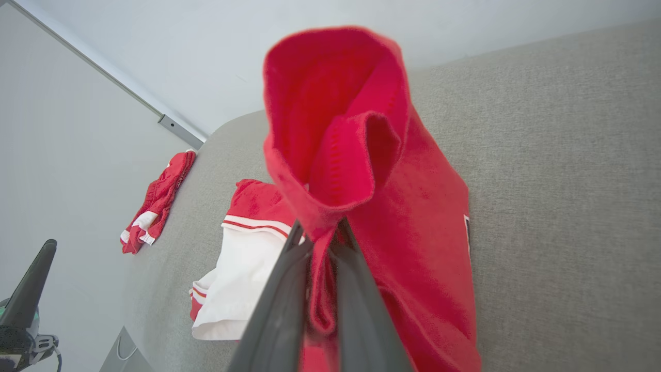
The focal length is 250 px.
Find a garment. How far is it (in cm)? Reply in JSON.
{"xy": [143, 230], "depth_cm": 47.9}
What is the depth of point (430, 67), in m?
0.302
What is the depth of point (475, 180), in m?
0.196
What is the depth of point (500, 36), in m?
0.355
